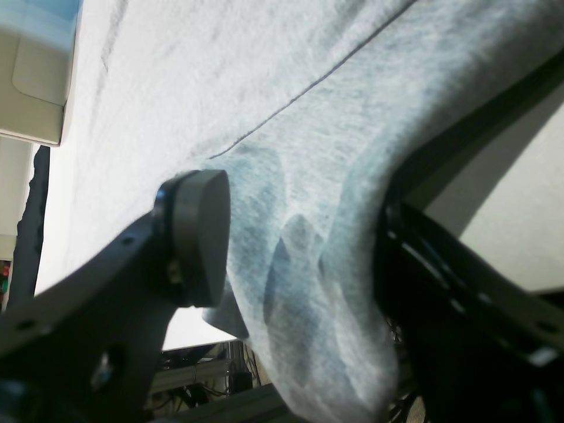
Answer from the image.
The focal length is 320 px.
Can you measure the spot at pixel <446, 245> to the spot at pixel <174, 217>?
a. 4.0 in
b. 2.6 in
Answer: b
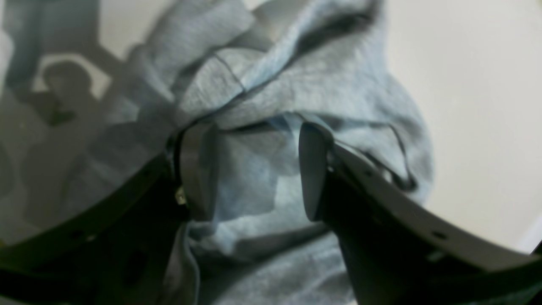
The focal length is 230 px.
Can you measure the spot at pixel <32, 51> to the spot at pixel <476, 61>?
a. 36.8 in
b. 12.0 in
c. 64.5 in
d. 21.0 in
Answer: b
